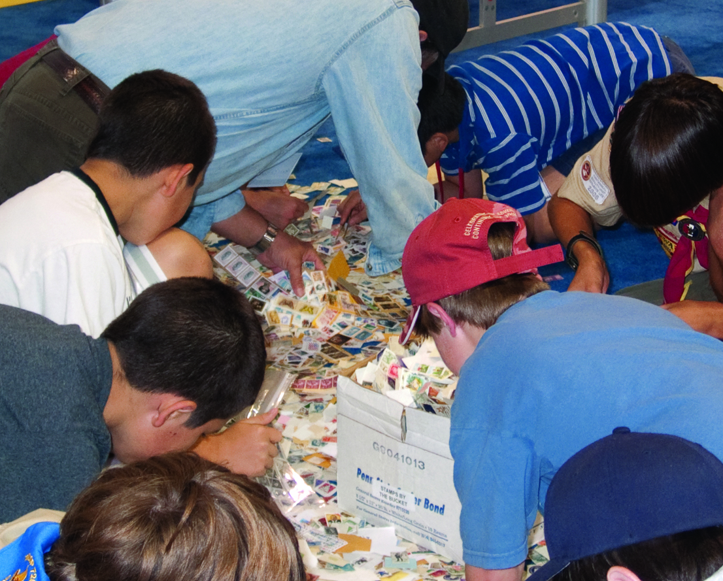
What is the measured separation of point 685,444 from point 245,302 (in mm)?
839

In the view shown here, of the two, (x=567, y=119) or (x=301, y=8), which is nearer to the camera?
(x=301, y=8)

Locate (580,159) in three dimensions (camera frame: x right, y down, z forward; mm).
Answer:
(622, -374, 2704)

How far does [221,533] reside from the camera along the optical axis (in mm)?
1076

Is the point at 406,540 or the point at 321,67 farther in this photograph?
the point at 321,67

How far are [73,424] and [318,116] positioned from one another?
136cm

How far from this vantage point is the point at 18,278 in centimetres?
175

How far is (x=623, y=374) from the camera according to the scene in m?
1.29

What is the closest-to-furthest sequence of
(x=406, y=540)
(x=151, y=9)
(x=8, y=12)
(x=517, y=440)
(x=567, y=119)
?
1. (x=517, y=440)
2. (x=406, y=540)
3. (x=151, y=9)
4. (x=567, y=119)
5. (x=8, y=12)

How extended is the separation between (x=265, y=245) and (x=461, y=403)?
144 cm

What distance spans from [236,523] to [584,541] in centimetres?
39

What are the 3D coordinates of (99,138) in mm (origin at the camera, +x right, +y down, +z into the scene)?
(-532, -308, 1946)

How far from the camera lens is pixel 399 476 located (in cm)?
184

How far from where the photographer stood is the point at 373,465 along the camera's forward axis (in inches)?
74.1

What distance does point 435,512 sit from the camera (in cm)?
181

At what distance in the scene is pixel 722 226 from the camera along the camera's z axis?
209 centimetres

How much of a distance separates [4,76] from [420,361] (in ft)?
4.80

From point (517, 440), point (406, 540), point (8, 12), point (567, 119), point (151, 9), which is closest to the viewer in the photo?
point (517, 440)

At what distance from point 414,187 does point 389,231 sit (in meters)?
0.13

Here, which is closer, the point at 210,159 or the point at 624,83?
the point at 210,159

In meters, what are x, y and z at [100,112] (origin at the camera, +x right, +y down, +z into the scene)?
(-0.53, -0.37, 1.96)

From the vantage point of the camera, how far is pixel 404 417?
5.83ft

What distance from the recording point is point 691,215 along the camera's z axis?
89.5 inches
